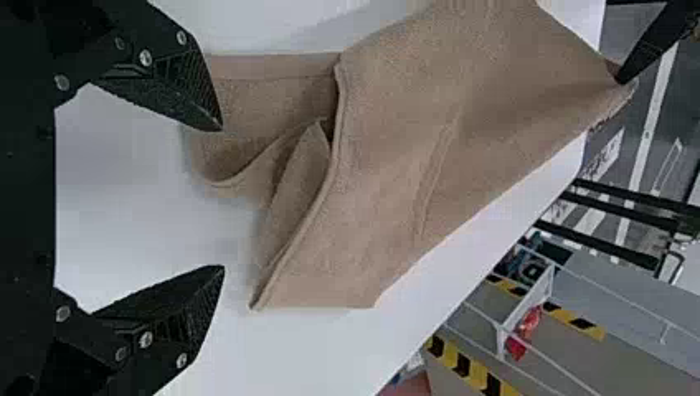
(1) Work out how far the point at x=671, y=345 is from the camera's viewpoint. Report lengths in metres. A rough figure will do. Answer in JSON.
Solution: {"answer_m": 1.8}
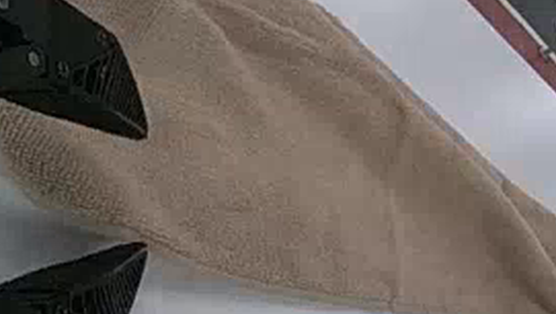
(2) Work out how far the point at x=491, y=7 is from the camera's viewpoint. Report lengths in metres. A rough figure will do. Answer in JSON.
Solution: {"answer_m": 2.9}
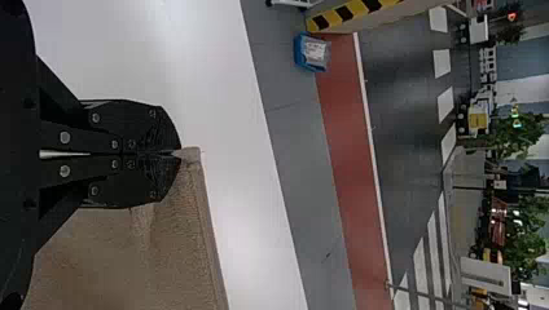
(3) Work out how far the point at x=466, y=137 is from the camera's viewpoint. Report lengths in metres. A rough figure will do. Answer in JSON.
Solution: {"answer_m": 7.4}
